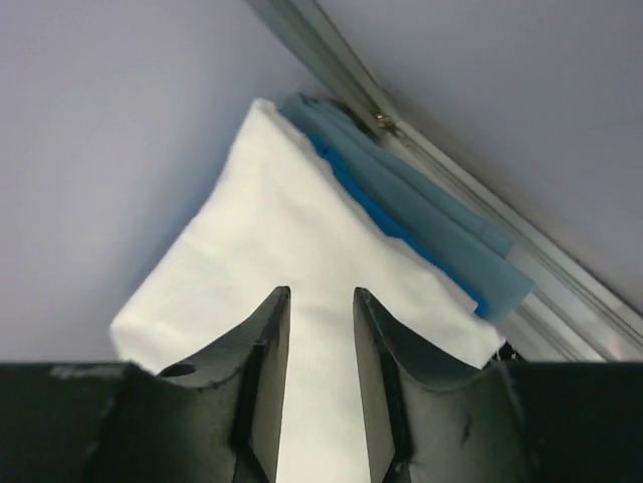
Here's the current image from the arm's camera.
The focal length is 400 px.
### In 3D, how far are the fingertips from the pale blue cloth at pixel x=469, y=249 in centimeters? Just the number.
14

